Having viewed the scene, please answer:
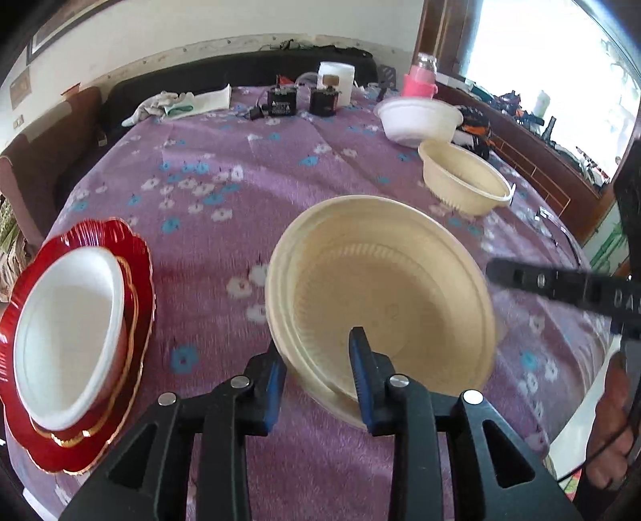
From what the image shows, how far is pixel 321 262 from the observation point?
0.152 meters

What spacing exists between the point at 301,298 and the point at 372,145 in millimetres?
326

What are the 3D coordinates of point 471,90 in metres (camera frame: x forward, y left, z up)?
(0.865, -0.813, 0.960)

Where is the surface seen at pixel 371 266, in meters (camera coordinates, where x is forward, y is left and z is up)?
(0.164, -0.035, 0.002)

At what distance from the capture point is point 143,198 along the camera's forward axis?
235 mm

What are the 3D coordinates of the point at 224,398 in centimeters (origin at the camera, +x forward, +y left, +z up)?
(6.6, 3.0, -4.0)

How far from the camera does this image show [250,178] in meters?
0.260

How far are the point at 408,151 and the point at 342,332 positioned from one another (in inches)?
13.91

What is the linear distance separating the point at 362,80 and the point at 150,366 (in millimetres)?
1750

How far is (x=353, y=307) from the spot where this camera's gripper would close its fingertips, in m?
0.032

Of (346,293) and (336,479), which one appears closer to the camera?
(336,479)

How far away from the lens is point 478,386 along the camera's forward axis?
105 mm

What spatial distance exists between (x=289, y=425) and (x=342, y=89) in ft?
1.985

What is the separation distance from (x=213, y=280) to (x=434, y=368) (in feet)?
0.555

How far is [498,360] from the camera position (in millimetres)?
155

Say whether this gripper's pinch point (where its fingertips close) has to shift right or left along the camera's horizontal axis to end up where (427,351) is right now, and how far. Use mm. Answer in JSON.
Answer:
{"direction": "right", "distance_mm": 69}

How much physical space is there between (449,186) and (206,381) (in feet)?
0.990

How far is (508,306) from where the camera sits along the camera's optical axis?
0.621ft

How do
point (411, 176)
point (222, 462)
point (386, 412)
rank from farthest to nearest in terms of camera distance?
point (411, 176)
point (386, 412)
point (222, 462)

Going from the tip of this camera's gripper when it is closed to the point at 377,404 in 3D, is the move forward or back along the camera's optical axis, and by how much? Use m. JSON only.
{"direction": "back", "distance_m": 0.062}

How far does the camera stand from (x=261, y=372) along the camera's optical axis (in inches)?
3.29

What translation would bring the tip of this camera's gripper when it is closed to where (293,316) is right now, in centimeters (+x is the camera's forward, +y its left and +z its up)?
(-2.3, 1.1, 1.4)

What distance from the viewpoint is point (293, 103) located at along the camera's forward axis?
40.5 centimetres

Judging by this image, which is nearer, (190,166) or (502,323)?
(502,323)

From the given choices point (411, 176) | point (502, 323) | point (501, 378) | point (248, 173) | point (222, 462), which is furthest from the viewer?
point (411, 176)

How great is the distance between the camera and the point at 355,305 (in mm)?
152
